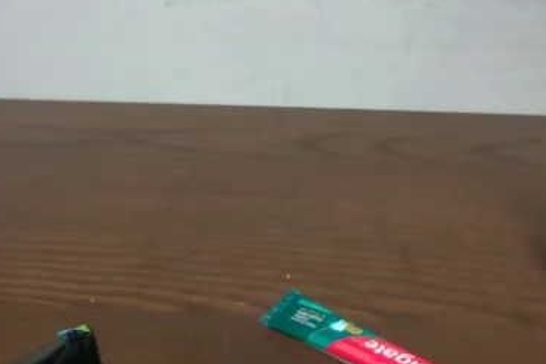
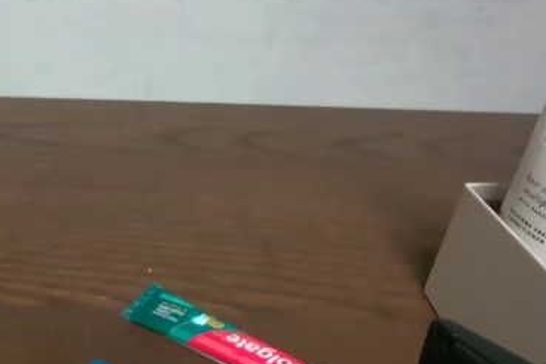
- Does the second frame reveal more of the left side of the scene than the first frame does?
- No.
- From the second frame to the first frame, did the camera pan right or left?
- Left.
